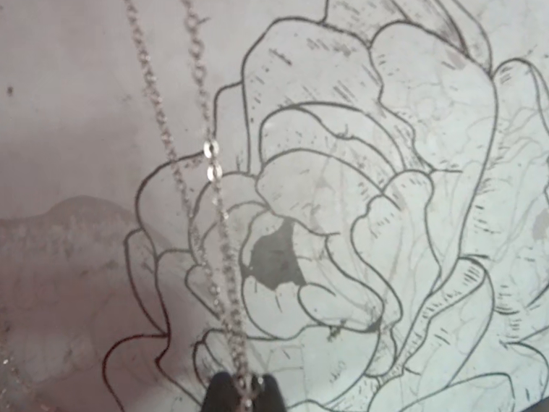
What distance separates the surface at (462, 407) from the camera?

Roughly 153 millimeters

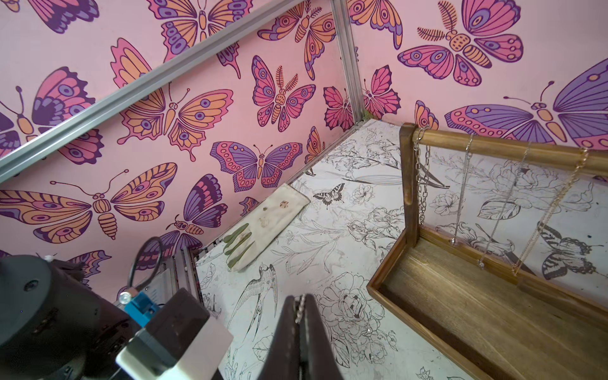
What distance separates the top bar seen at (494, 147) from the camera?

Roughly 203 millimeters

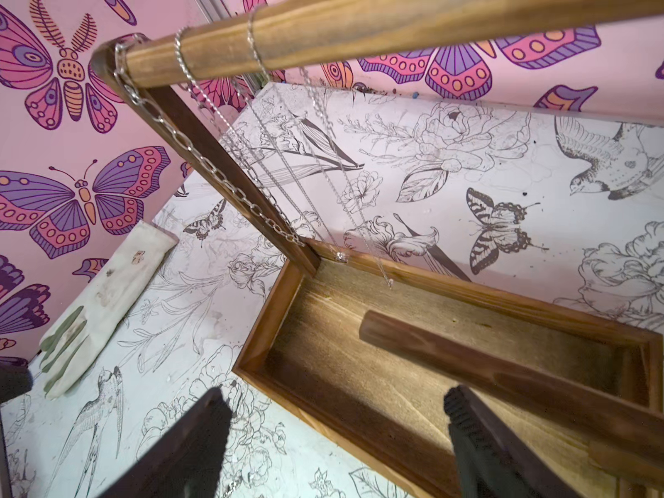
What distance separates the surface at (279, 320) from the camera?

Roughly 317 millimeters

